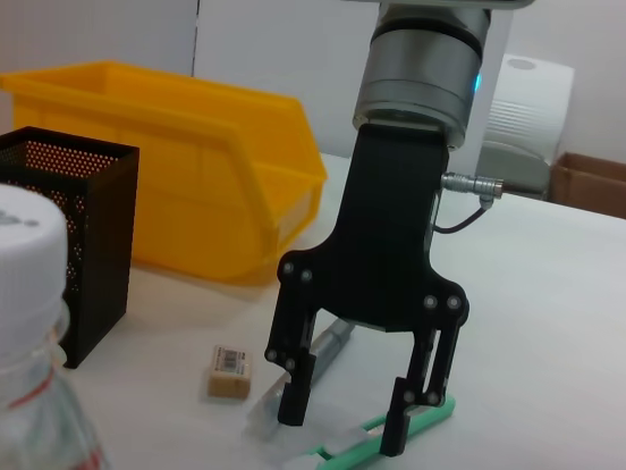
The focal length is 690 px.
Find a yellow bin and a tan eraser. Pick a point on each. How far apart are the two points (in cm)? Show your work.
Yellow bin: pixel (233, 171), depth ~ 46.2 cm
Tan eraser: pixel (230, 372), depth ~ 37.3 cm
Offset in the image plane ~ 11.2 cm
Depth offset = 46.2 - 37.3 = 8.9 cm
Straight-line distance = sqrt(offset in the image plane**2 + depth offset**2) = sqrt(11.2**2 + 8.9**2) = 14.3 cm
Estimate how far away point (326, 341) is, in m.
0.419
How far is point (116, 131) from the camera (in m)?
0.482
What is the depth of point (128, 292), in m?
0.472
